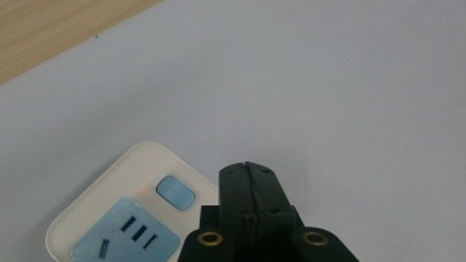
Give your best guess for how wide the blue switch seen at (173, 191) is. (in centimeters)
1.2 cm
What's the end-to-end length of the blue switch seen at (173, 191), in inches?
0.7 in
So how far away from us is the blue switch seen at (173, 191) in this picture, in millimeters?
147 mm
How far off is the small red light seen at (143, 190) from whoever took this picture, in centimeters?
14.5 cm
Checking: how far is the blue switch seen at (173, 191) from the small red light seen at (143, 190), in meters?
0.014 m
